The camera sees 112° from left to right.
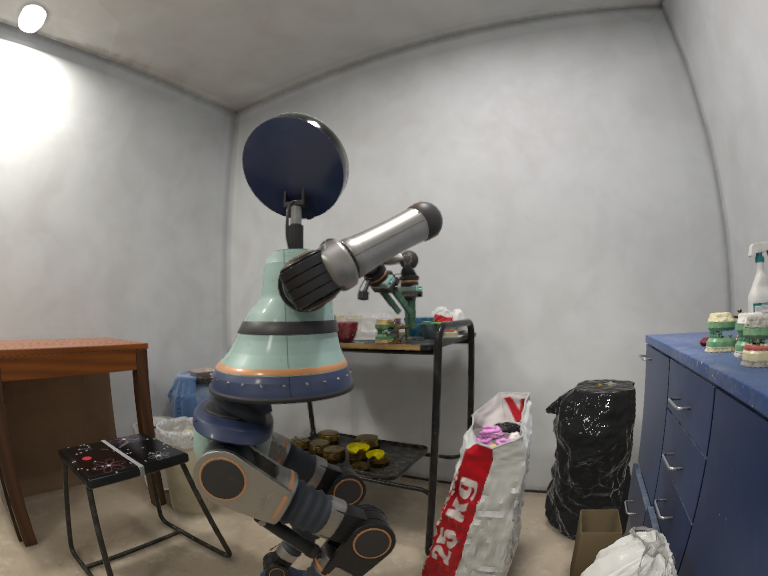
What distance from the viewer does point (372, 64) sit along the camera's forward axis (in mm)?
2141

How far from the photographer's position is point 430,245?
193.5cm

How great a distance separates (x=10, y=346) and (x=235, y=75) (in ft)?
6.748

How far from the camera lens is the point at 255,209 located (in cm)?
253.0

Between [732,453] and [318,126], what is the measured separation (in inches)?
39.38

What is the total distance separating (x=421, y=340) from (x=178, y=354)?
1.706 m

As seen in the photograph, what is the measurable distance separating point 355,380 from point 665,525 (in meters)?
1.704

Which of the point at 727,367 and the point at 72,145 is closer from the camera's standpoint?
the point at 727,367

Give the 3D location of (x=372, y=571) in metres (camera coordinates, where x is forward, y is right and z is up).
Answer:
(1.108, -0.040, -0.978)

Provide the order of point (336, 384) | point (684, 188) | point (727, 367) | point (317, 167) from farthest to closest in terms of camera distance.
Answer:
point (684, 188) → point (317, 167) → point (336, 384) → point (727, 367)

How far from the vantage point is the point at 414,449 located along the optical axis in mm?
1616

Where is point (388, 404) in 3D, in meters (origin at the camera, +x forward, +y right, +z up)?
(2.011, 0.024, -0.616)

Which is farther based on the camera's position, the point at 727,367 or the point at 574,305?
the point at 574,305

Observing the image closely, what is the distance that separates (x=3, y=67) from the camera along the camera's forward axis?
3.649 feet

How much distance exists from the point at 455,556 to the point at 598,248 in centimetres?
135.6

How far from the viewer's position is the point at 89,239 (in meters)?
1.728

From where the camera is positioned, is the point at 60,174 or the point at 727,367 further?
the point at 60,174

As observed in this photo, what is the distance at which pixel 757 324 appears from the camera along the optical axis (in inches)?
16.14

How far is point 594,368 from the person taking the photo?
154.2 cm

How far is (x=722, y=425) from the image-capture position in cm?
40.4

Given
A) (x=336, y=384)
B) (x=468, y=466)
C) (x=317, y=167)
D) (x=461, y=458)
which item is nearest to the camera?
(x=336, y=384)

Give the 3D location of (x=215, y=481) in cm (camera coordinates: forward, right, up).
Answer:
(68.9, -34.7, -39.8)

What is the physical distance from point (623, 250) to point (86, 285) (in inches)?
105.76
